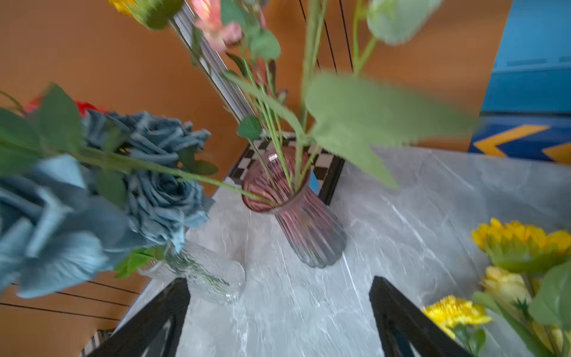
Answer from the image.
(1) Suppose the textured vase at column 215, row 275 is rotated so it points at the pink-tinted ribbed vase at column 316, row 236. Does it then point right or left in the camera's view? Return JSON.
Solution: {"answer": "right"}
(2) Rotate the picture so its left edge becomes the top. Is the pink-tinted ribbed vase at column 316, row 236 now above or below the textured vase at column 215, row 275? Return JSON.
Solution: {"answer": "below"}
